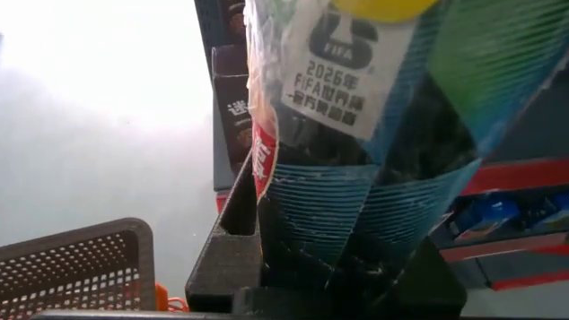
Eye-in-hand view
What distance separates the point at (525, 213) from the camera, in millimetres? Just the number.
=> 440
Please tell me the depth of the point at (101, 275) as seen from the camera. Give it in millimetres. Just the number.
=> 396
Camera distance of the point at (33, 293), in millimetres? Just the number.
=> 381
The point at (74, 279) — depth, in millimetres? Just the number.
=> 389
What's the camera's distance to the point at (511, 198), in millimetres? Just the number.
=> 437
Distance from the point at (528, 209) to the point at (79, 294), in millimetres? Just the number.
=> 654
